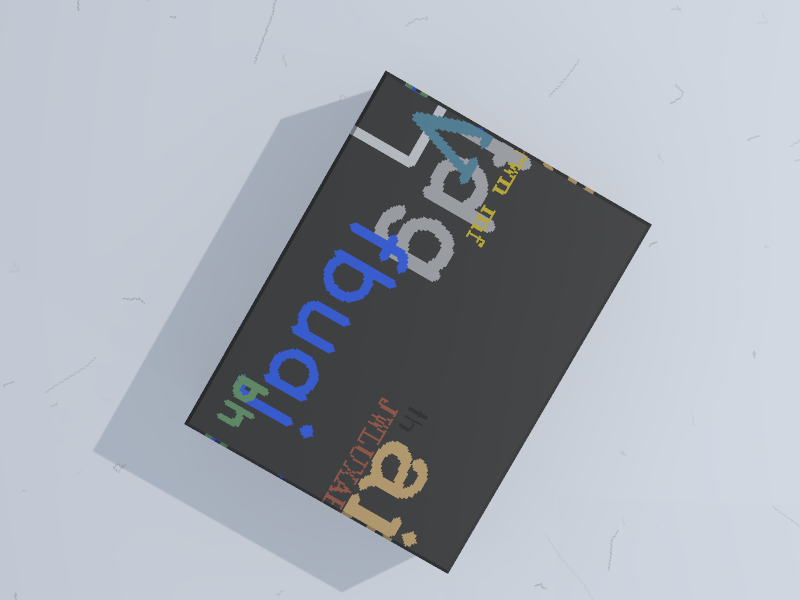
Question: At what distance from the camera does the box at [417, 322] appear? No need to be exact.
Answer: about 27 cm

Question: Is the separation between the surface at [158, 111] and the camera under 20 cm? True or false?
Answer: false

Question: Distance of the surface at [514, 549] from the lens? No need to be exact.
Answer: about 30 cm

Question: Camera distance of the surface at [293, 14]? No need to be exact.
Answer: about 30 cm

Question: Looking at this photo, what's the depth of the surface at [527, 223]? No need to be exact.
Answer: about 27 cm

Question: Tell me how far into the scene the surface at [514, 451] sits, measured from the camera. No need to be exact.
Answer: about 27 cm

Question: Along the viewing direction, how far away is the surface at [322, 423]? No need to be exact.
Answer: about 27 cm

